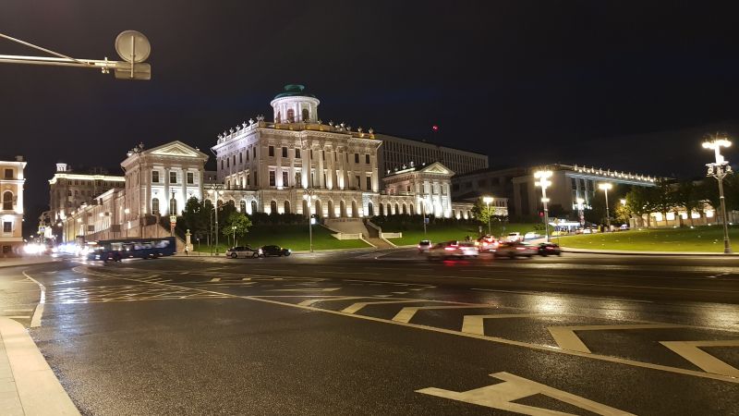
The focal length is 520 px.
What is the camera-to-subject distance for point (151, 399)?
6.37 meters

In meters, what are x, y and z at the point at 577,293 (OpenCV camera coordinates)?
(6.49, 2.66, 16.12)

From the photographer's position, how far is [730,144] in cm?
4216

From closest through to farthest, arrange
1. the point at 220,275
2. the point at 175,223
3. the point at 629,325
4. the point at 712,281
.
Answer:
the point at 629,325, the point at 712,281, the point at 220,275, the point at 175,223

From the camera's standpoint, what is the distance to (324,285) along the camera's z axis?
71.2ft

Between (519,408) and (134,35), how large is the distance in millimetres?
10661

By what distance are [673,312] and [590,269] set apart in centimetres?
1597

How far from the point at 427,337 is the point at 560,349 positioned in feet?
7.83

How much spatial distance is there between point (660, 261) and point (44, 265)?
59.2 m

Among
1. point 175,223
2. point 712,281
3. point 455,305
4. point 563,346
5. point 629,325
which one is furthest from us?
point 175,223

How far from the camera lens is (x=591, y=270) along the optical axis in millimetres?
26266

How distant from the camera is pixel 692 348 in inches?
318

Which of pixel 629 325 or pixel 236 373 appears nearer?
pixel 236 373

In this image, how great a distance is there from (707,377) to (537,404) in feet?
8.29

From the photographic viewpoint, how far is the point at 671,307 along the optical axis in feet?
41.4

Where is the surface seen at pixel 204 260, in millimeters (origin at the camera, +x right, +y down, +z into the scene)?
(-18243, 5774, 57281)

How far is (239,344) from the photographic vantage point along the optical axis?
31.3 ft

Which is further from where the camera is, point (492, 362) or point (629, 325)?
point (629, 325)

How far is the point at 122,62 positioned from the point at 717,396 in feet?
39.3

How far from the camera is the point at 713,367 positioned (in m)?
7.00

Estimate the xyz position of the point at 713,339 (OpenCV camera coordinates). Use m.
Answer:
(5.81, 2.22, 8.73)

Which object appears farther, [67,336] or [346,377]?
[67,336]

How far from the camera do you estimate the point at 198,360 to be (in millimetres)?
8391
